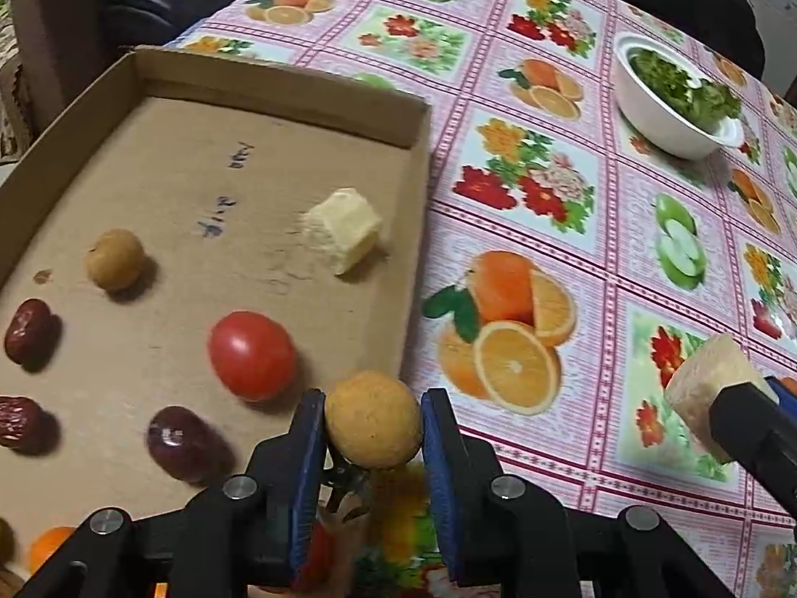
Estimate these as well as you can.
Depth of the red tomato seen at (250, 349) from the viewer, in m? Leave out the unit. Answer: 0.16
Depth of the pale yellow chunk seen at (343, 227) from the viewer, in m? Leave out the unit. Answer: 0.20
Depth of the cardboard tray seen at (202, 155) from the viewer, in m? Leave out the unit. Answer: 0.24
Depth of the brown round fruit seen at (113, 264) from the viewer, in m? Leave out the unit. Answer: 0.17
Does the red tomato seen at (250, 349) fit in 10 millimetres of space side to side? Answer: no
